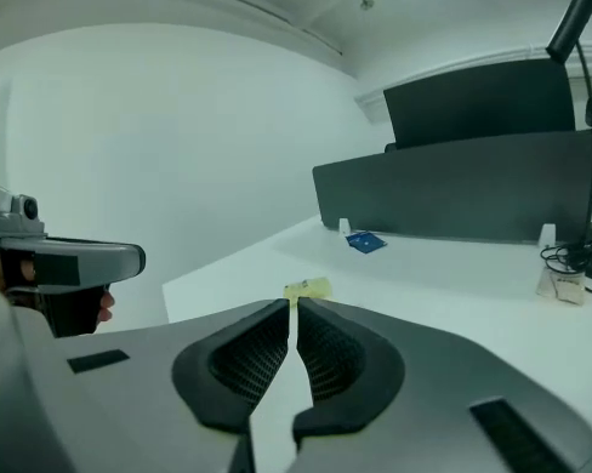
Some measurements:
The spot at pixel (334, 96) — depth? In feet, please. Approximately 6.7 ft.
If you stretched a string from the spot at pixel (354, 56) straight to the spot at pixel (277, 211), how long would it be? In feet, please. Approximately 10.9 ft.
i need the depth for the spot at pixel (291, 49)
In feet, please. Approximately 5.0 ft.
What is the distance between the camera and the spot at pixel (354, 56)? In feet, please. Approximately 7.4 ft.
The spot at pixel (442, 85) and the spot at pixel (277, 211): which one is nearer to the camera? The spot at pixel (442, 85).
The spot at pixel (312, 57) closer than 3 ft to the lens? Nope.
